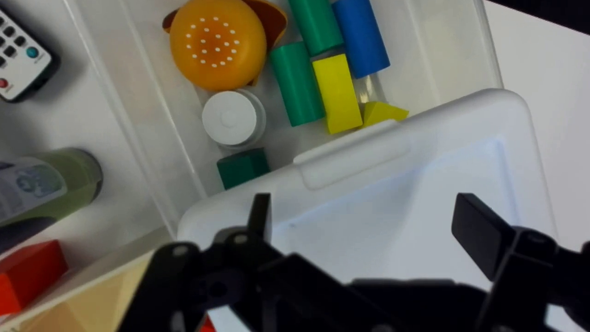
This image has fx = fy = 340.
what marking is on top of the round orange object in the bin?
It has a cluster of small pale dots, like sesame seeds.
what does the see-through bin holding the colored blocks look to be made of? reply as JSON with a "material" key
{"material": "clear plastic"}
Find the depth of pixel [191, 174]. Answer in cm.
27.8
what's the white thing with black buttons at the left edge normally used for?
controlling a TV or similar device
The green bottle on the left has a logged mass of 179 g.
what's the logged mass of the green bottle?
179 g
